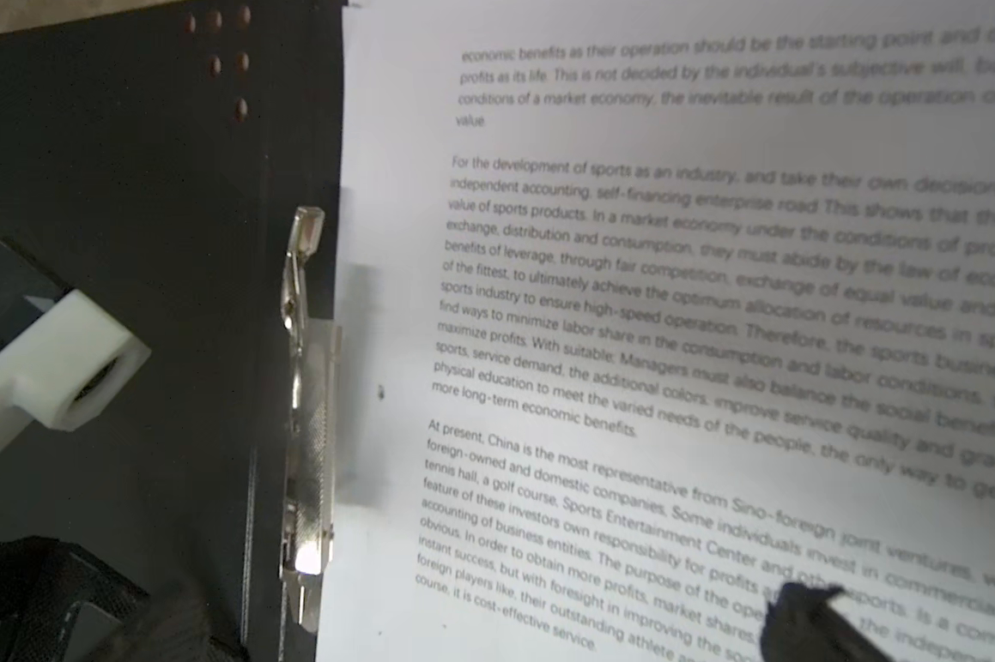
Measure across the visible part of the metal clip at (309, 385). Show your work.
True span ≈ 13.8 cm
Edge pixels: (309, 207), (311, 632)
Apparent span = √((311 - 309)² + (632 - 207)²) = 425 px
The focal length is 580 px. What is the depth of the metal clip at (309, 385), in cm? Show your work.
Depth = focal length · true span / apparent span = 580 · 13.8 / 425 = 18.8 cm
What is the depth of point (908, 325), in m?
0.12
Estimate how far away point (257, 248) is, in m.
0.21
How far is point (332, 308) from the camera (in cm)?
19.5
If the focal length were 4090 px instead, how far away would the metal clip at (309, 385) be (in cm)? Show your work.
Depth = focal length · true span / apparent span = 4090 · 13.8 / 425 = 132.8 cm
